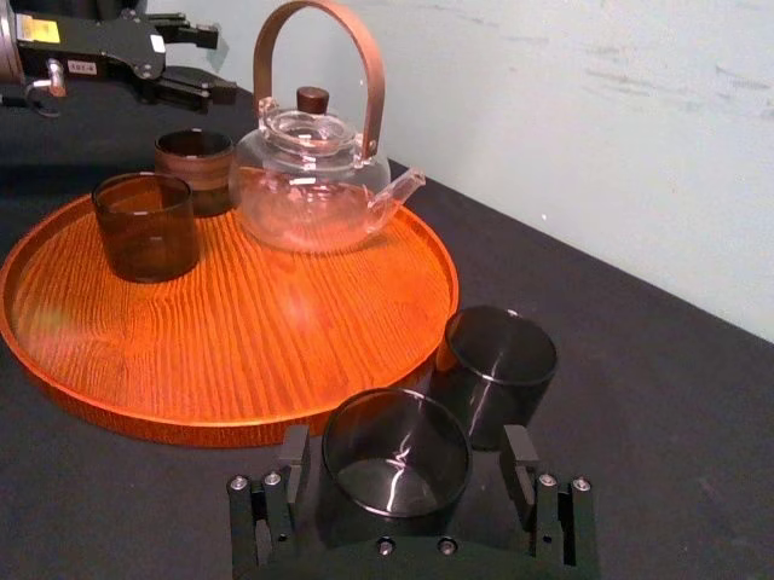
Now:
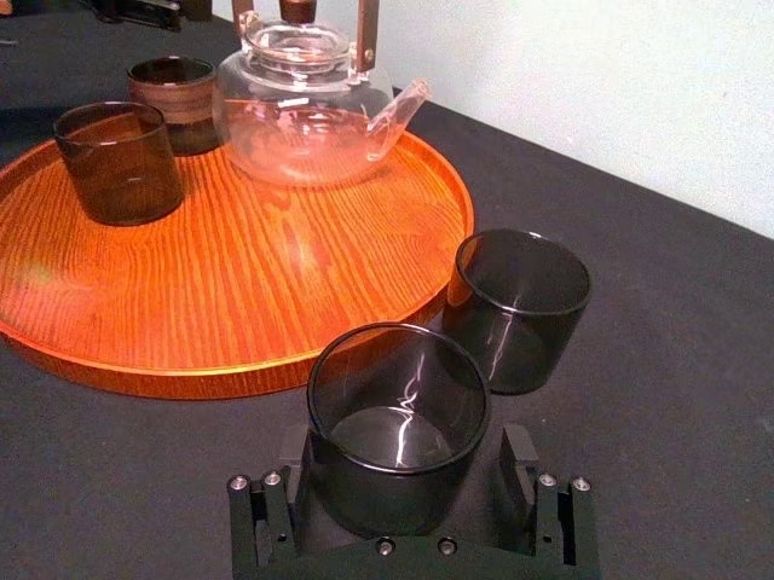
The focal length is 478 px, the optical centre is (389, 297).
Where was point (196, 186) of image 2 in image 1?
[210, 247]
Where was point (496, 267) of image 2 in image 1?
[478, 337]
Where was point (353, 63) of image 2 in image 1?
[359, 150]
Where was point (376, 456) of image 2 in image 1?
[372, 501]
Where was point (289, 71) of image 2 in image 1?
[301, 154]
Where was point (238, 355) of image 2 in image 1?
[252, 408]
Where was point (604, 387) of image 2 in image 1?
[568, 446]
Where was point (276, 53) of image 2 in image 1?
[290, 138]
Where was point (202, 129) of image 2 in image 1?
[217, 195]
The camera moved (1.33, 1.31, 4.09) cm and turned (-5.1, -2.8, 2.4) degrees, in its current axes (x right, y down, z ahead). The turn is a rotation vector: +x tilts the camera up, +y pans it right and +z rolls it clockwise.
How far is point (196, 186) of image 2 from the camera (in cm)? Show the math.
Match in image 1: (210, 247)
Lens distortion: small
With the camera's turn undone = (210, 247) rotated by (5.1, 2.8, -2.4) degrees = (231, 212)
Parallax in x = 231 − 196 = 35 px
Pixels from centre = 231 − 389 = -158 px
Depth = (focal length × move right − pixels from centre × move ahead) / parallax = (478 × 1.33 − (-158) × 4.09) / 35 = (635.74 − (-646.22)) / 35 = 1281.96 / 35 = 36.6 cm
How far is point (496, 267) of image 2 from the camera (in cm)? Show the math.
Match in image 1: (478, 337)
Lens distortion: small
With the camera's turn undone = (478, 337) rotated by (5.1, 2.8, -2.4) degrees = (503, 290)
Parallax in y = 290 − 267 = 23 px
Pixels from centre = 290 − 297 = -7 px
Depth = (focal length × move down − pixels from centre × move ahead) / parallax = (478 × 1.31 − (-7) × 4.09) / 23 = (626.18 − (-28.63)) / 23 = 654.81 / 23 = 28.5 cm
